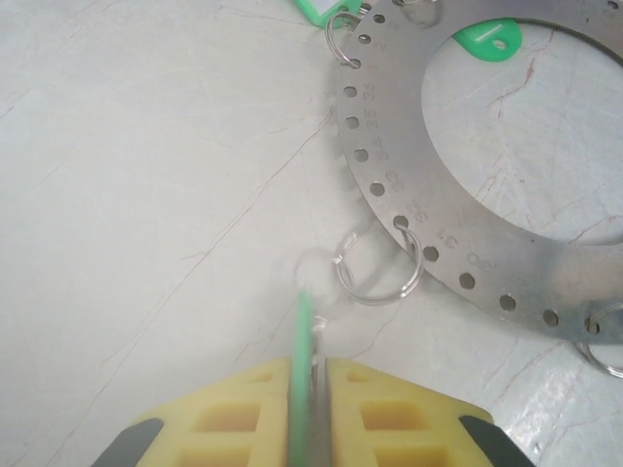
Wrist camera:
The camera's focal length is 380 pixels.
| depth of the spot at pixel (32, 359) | 9.6 cm. |
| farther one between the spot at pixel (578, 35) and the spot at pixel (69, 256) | The spot at pixel (578, 35). |
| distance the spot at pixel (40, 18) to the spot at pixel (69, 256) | 8.9 cm. |
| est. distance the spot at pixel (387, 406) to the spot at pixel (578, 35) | 15.2 cm. |
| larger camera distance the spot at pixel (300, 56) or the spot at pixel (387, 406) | The spot at pixel (300, 56). |
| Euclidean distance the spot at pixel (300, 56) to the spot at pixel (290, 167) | 4.3 cm. |
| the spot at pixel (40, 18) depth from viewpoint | 13.1 cm. |
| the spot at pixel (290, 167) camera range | 11.6 cm. |
